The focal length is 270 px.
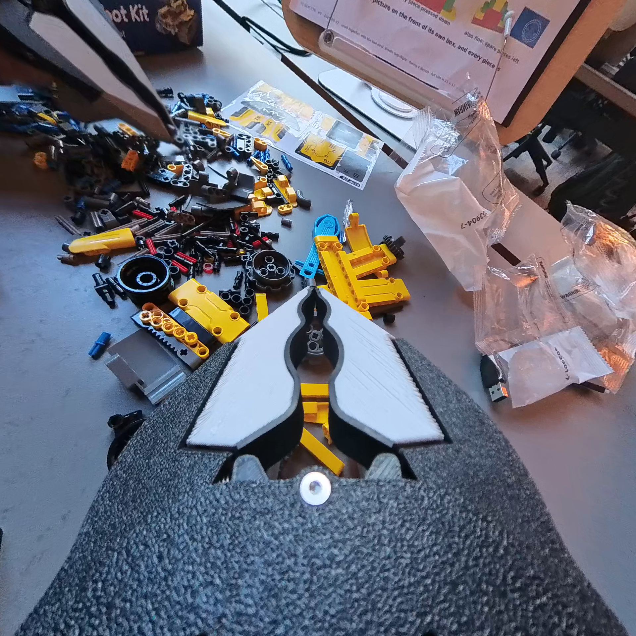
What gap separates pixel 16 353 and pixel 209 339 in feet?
0.345

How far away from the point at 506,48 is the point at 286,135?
0.850 feet

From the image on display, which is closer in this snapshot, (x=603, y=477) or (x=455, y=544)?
(x=455, y=544)

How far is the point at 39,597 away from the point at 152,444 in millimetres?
135

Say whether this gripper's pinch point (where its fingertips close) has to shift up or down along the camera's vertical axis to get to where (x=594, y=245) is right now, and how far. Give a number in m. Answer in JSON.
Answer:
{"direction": "up", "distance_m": 0.053}

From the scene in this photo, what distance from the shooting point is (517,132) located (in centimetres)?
32.6

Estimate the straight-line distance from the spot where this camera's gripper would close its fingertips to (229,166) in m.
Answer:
0.209

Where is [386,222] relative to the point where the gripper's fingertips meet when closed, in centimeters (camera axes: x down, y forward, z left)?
(-9.4, 14.7, -7.7)

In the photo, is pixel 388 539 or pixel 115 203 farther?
pixel 115 203

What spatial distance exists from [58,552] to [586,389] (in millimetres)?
407

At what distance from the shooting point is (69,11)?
0.182 metres

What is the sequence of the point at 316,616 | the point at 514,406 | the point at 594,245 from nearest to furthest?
the point at 316,616, the point at 514,406, the point at 594,245

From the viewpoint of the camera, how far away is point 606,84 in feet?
3.101

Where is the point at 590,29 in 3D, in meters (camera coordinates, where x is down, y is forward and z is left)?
(-0.302, 0.280, -0.285)

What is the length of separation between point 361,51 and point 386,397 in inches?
15.54

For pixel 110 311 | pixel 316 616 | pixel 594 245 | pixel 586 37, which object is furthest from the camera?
pixel 586 37

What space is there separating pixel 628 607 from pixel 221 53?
69.2 cm

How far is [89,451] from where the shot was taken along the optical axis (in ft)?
0.470

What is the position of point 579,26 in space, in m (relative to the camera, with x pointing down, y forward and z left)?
(-0.306, 0.279, -0.274)

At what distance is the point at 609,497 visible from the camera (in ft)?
0.692

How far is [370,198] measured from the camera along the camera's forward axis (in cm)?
31.2

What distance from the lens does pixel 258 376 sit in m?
0.082

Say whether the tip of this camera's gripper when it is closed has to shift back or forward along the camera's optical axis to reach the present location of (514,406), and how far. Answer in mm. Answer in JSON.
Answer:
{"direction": "forward", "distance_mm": 59}

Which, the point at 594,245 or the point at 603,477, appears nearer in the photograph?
the point at 603,477

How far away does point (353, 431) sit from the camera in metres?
0.069

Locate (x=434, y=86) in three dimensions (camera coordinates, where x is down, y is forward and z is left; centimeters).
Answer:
(-27.2, 31.4, -13.7)

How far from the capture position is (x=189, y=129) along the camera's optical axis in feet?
0.902
